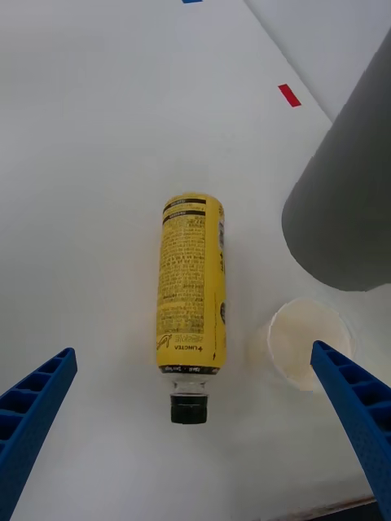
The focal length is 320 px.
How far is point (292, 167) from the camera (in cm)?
43.2
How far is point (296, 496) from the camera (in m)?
0.28
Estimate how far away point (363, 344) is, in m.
0.35
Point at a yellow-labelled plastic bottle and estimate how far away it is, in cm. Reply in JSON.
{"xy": [191, 328], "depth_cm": 26.0}
